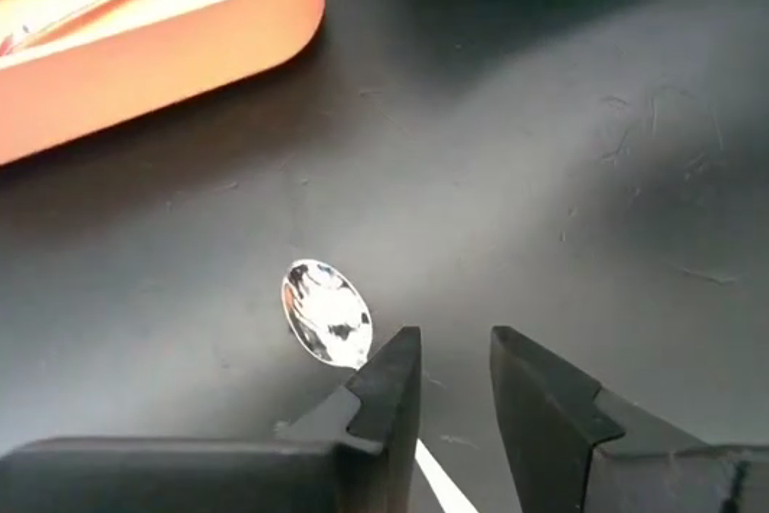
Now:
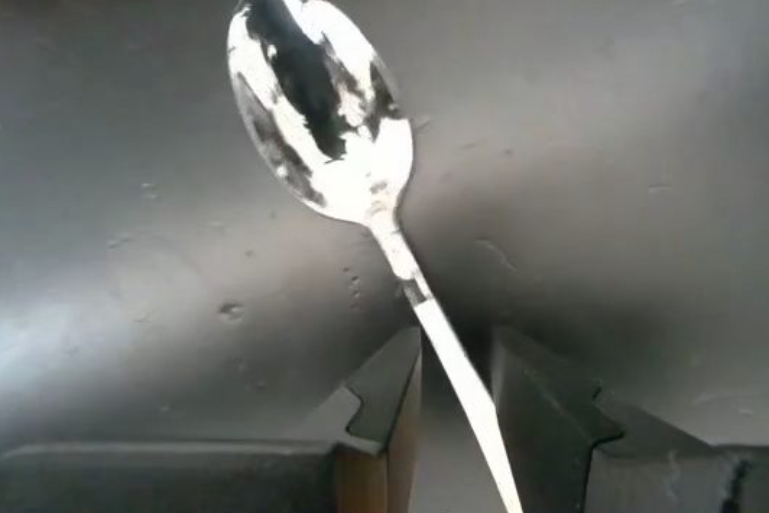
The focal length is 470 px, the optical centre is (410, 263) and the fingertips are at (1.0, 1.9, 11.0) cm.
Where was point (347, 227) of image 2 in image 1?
[343, 369]
